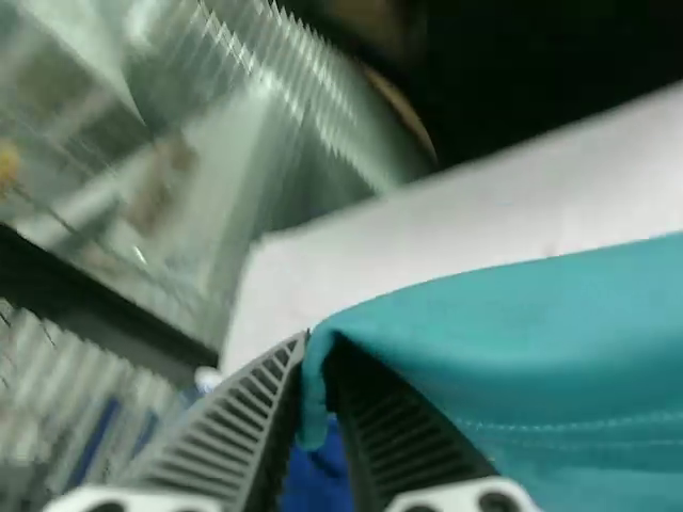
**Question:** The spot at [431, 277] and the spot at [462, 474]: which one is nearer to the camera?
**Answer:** The spot at [462, 474]

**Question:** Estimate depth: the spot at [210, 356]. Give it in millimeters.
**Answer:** 582 mm

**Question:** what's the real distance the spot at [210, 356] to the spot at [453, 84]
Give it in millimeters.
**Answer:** 455 mm

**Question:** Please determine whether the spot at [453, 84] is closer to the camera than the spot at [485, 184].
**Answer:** No

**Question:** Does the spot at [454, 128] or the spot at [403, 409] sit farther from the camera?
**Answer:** The spot at [454, 128]

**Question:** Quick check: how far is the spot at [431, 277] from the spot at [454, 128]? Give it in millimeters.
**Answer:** 301 mm

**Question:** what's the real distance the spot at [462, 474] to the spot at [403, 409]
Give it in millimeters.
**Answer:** 19 mm

